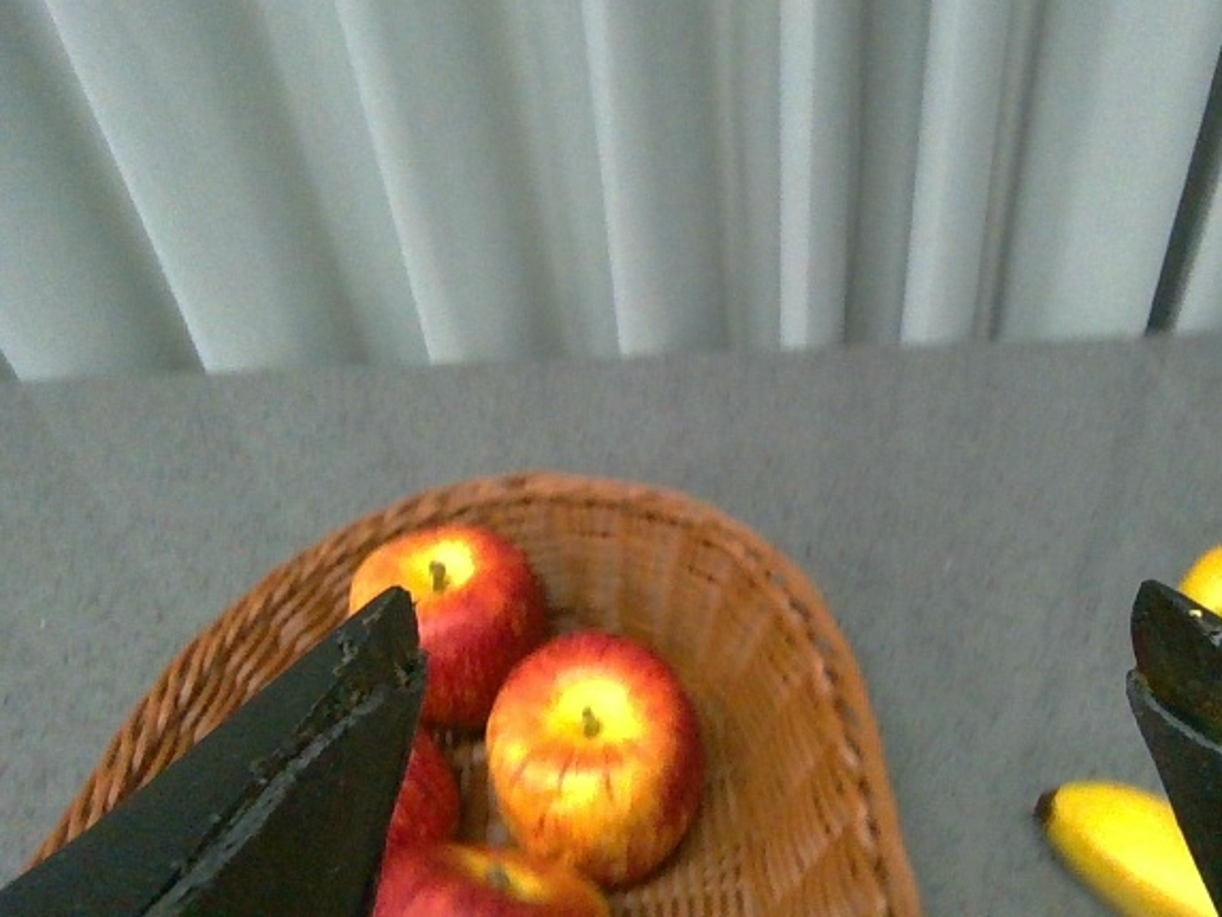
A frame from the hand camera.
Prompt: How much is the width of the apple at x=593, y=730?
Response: roughly 68 mm

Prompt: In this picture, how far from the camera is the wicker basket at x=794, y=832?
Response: roughly 259 mm

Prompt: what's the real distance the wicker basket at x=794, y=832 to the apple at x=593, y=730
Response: roughly 70 mm

